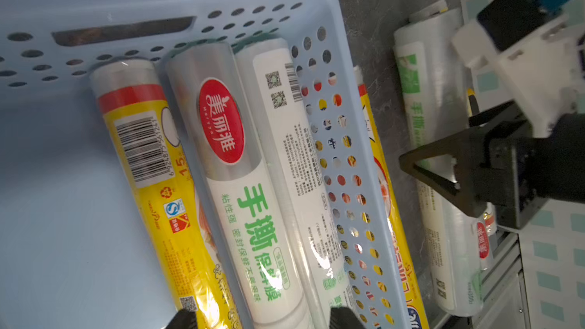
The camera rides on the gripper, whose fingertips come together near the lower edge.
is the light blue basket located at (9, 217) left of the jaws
Yes.
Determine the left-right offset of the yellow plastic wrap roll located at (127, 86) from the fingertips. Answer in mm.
77 left
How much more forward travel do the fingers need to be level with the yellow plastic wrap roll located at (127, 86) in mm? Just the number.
98
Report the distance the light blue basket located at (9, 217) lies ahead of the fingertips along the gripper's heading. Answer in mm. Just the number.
68
